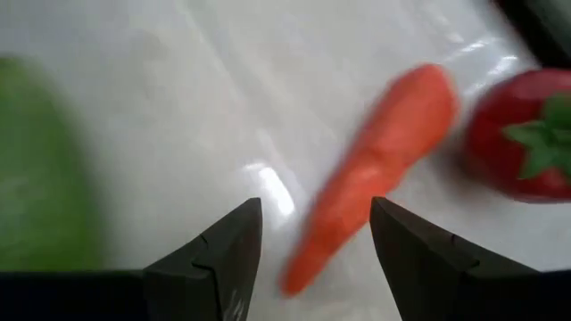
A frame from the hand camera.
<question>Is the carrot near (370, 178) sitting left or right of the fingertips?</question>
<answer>right</answer>
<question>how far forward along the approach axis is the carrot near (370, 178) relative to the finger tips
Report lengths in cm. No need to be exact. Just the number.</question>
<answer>4</answer>
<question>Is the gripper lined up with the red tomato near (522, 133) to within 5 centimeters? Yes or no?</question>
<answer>No.</answer>
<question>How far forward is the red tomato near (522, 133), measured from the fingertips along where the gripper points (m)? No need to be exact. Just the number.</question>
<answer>0.04</answer>
